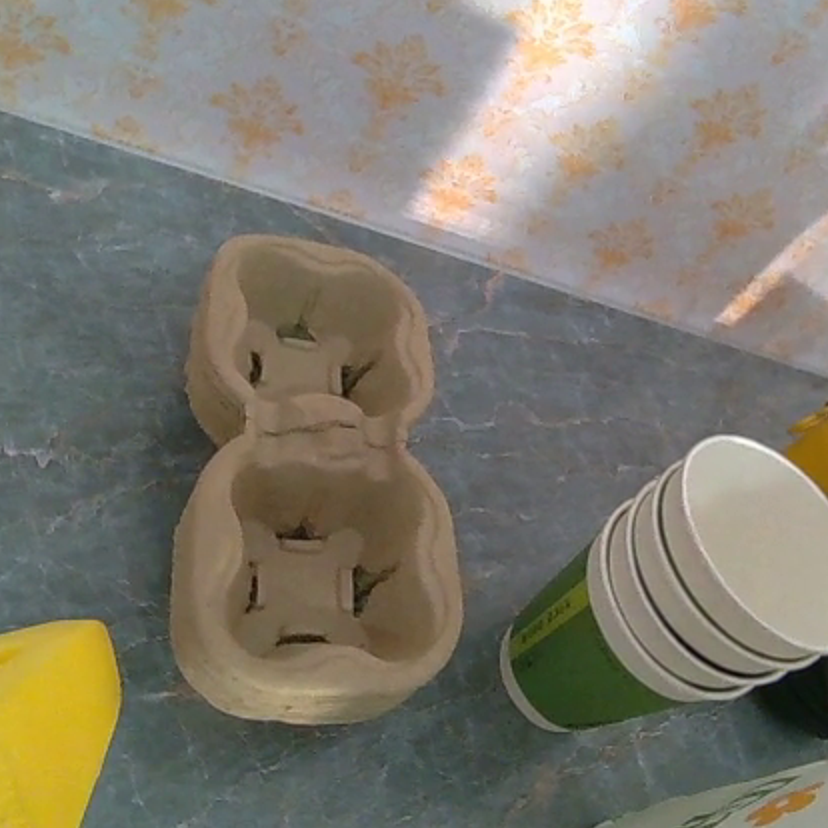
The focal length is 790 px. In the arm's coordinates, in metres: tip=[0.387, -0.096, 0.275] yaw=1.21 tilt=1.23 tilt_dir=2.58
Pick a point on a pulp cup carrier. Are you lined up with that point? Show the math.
Pulp cup carrier: pixel (309, 485)
Where the gripper would land if lowered straight down: below the picture
Gap right in the picture ≈ 0.031 m
Gap up in the picture ≈ 0.142 m
Picture right, in the arm's axes = (cos(yaw), sin(yaw)) = (cos(1.21), sin(1.21)) = (0.353, 0.936)
Picture up, in the arm's axes = (-sin(yaw), cos(yaw)) = (-0.936, 0.353)
Move = gap right × picture right + gap up × picture up = 0.031 × (0.353, 0.936) + 0.142 × (-0.936, 0.353) = (-0.122, 0.079) m
Target = tip + move = (0.387, -0.096) + (-0.122, 0.079) = (0.265, -0.017) m
Distance to move = √((-0.122)² + 0.079²) = 0.145 m
Lined up (within 0.02 m)? 0.145 ≥ 0.02, so no
